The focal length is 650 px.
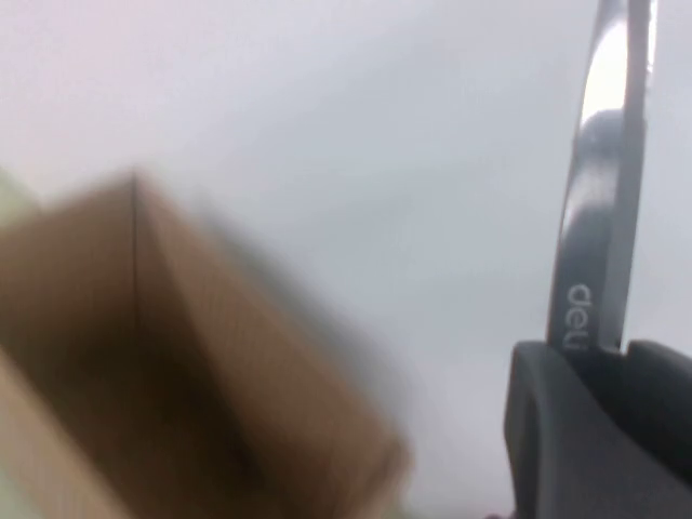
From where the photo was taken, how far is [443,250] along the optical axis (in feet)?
1.436

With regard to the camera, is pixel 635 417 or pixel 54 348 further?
pixel 54 348

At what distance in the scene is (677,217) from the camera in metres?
0.361

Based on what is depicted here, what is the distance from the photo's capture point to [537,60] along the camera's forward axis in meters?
0.360

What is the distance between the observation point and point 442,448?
514mm

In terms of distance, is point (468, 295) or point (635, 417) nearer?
point (635, 417)

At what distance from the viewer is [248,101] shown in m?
0.474

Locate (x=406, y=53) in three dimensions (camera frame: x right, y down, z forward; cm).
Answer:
(4.2, -12.9, 39.6)

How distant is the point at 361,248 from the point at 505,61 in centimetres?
16.7

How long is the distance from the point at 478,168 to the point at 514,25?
8.3 cm

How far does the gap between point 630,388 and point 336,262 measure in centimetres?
40.2

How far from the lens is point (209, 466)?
495 mm

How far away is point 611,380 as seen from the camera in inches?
3.92

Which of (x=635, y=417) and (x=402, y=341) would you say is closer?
(x=635, y=417)

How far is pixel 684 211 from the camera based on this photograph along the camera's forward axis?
0.357 metres

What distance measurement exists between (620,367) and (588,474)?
3.2cm

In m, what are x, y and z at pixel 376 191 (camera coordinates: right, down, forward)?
(0.028, -0.052, 0.448)
